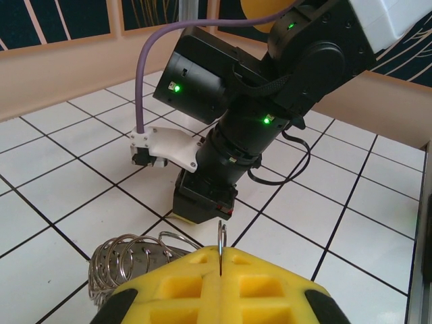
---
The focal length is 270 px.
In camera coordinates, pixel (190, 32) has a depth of 212 mm.
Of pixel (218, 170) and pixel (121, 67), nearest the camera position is pixel (218, 170).
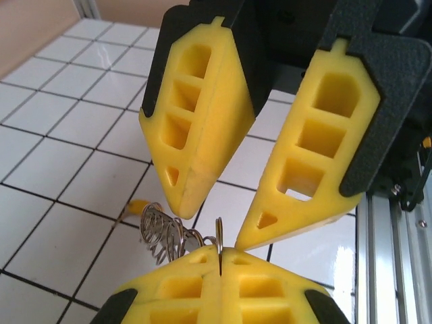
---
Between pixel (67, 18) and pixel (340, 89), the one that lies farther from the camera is pixel (67, 18).
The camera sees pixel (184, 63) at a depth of 88 mm.
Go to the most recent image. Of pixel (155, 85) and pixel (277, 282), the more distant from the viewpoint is pixel (155, 85).
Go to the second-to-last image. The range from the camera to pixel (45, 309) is 265 mm.
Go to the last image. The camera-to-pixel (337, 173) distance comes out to 69 mm.
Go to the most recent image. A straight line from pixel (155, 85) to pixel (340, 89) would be 58 mm long.
